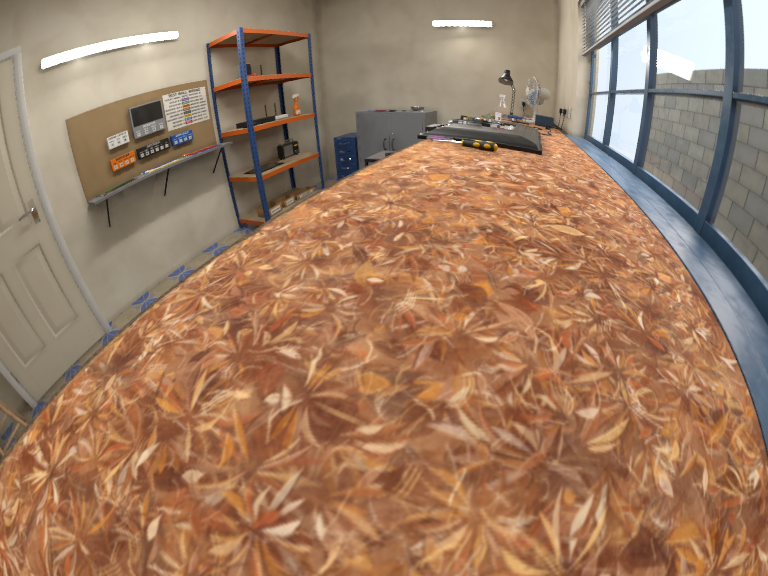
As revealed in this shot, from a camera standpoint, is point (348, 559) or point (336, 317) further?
point (336, 317)

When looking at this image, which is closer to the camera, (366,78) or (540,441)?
(540,441)

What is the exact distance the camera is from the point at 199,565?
0.087 m

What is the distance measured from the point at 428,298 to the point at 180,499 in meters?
0.238

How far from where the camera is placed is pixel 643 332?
0.203 meters

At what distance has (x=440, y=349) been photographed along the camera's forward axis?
0.211 metres

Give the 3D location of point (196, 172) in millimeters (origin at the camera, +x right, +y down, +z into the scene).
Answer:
(-1570, -967, 2074)

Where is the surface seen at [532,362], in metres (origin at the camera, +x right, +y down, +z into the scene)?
(0.106, 0.053, 0.194)

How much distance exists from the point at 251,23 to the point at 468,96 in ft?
7.591

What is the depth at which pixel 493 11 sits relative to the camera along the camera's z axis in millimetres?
1945

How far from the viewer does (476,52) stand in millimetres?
2294

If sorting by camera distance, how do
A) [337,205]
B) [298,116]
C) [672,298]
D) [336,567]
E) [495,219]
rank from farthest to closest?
[298,116] → [337,205] → [495,219] → [672,298] → [336,567]

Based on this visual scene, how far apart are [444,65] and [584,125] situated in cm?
178.2

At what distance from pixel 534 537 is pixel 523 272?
240 millimetres

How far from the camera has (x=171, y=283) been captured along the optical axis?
196.8 centimetres

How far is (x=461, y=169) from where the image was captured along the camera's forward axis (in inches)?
23.96

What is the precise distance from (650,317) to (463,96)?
3198 mm

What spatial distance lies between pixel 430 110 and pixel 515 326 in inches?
129.52

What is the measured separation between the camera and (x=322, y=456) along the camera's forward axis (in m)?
0.148

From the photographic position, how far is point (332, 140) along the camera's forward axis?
355.0 centimetres

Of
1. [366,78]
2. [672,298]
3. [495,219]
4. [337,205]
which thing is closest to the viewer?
[672,298]

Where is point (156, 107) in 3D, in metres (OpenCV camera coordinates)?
(-1.660, -1.317, 1.490)

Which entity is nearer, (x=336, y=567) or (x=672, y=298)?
(x=336, y=567)
